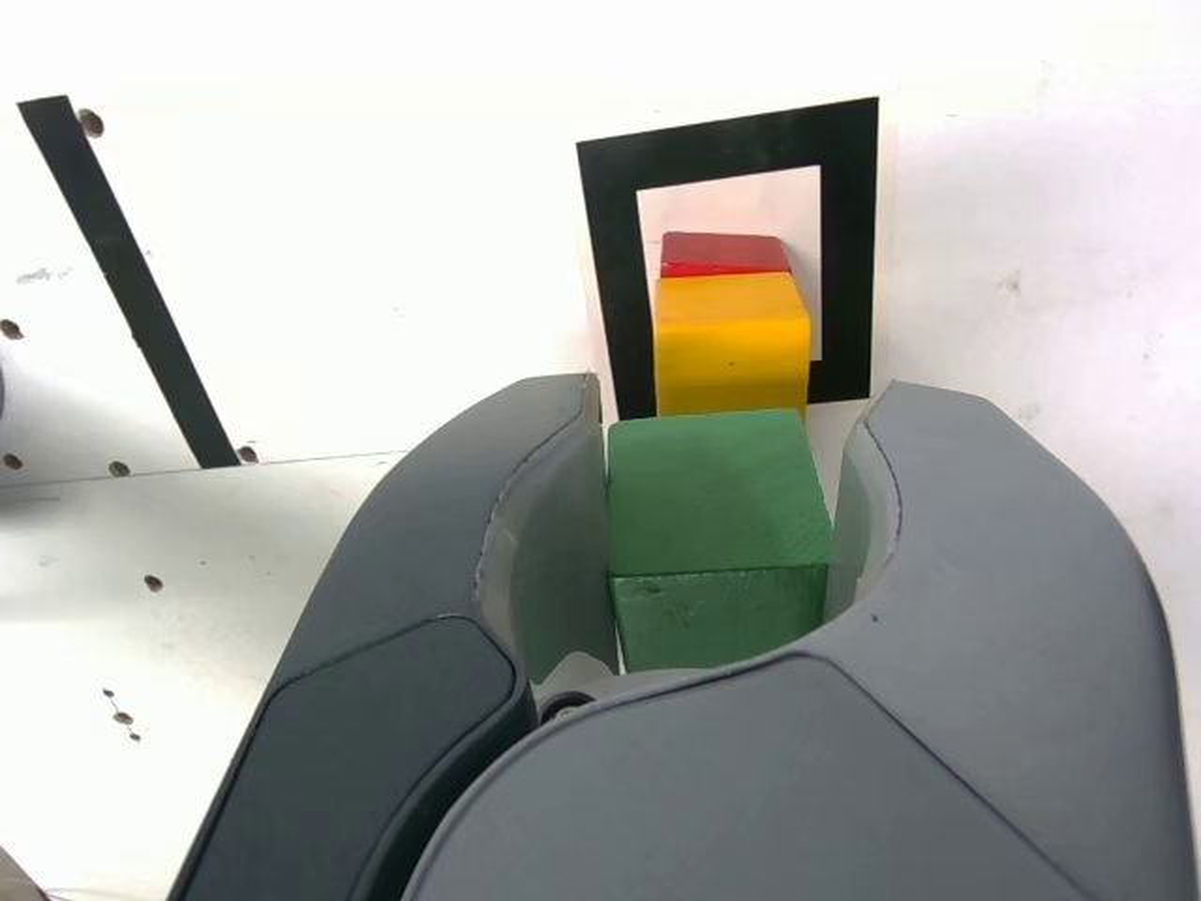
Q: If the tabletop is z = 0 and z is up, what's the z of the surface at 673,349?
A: Its height is 78 mm.
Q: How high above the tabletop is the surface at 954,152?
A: It's 0 mm up.
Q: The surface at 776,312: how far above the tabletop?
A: It's 72 mm up.
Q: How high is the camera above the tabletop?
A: The camera is at 262 mm.
